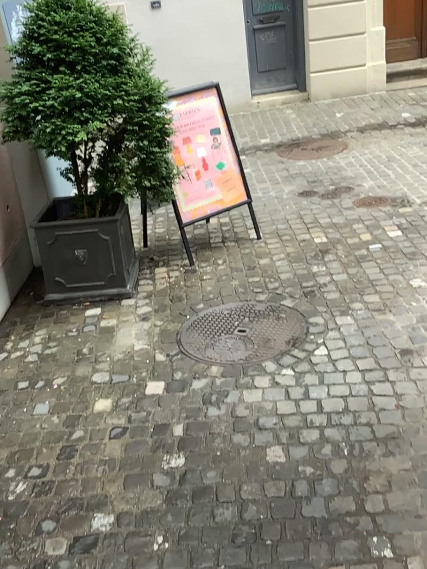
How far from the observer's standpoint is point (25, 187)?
16.1ft

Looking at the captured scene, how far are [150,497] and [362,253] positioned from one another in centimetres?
238

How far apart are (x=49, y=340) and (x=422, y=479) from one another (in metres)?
2.19

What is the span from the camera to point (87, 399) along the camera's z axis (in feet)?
11.9

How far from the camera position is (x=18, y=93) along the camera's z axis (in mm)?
4244

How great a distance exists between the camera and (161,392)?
11.8 feet

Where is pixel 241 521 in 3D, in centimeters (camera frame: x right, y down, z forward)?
(10, 87, 284)

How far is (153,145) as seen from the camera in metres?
4.58

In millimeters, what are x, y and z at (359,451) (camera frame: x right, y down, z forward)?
(593, 676, 3091)

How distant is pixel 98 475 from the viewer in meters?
3.13

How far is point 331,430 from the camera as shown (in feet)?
10.6

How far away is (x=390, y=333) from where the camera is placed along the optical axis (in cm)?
385

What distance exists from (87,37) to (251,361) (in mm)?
2016

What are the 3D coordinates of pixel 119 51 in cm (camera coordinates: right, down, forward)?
(-55, -136, 425)

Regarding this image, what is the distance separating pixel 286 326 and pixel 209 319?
17.8 inches

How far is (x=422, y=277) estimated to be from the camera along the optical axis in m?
4.36
